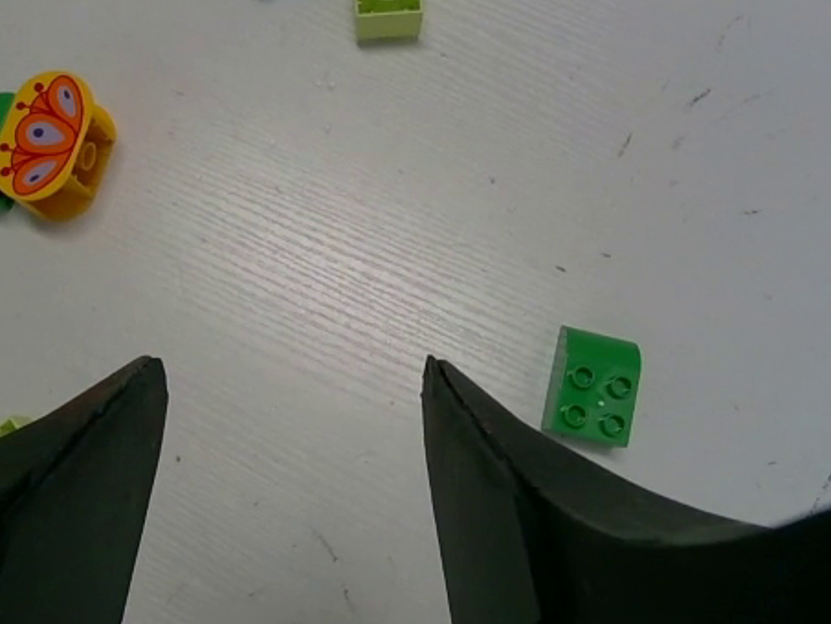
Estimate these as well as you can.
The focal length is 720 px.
### To crop the orange butterfly lego near column 48, row 129 out of this picture while leaving the green lego near column 598, row 367 in, which edge, right or left, should the crop come from?
Left.

### Would moving the green lego near column 598, row 367 leftward in the camera view bring it horizontally closer to the orange butterfly lego near column 48, row 129?
Yes.

### Would the green lego near column 598, row 367 have a smaller row number than the orange butterfly lego near column 48, row 129 in an image array where row 0 is the top?
No.

### Going from the top of the image toward the bottom, which do you get to later: the orange butterfly lego near column 48, row 129 or the green lego near column 598, row 367?
The green lego.

